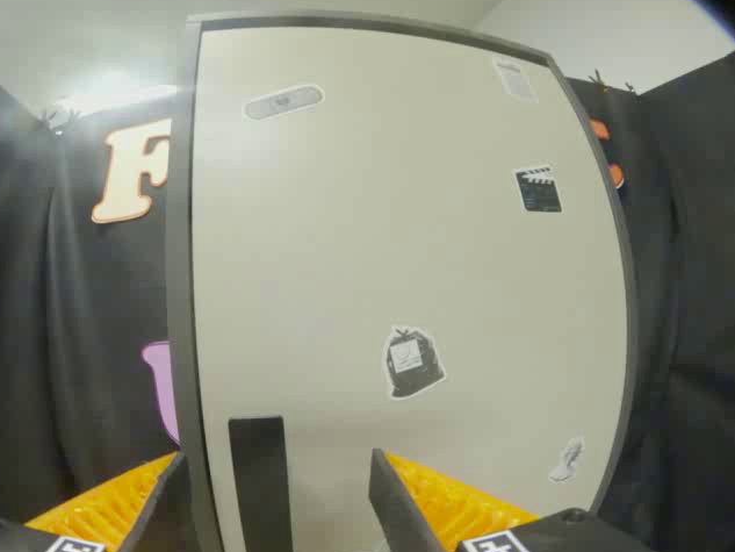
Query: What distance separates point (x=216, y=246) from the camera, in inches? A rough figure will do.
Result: 7
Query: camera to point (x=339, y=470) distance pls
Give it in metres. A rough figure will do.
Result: 0.18
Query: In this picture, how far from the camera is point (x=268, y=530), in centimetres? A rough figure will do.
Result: 16
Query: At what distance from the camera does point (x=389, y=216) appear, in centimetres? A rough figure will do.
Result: 21
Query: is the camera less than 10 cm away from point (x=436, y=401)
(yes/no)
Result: No.
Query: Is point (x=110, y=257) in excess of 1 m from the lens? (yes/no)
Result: No.
